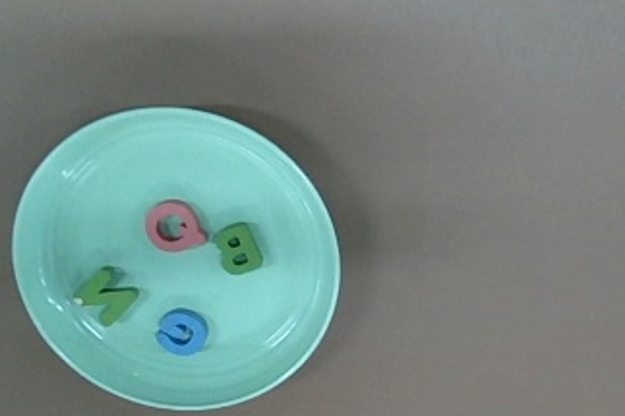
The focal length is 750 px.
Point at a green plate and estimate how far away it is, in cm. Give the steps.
Position in the image: (86, 202)
Opposite edges: (14, 259), (339, 259)
Apparent size = 339 - 14 = 325 px
Physical size ≈ 19.8 cm
Depth = focal length × physical size / apparent size = 750 × 19.8 / 325 = 45.7 cm
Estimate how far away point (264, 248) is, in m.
0.486
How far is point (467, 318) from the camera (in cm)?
51.5
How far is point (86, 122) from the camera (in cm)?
45.4
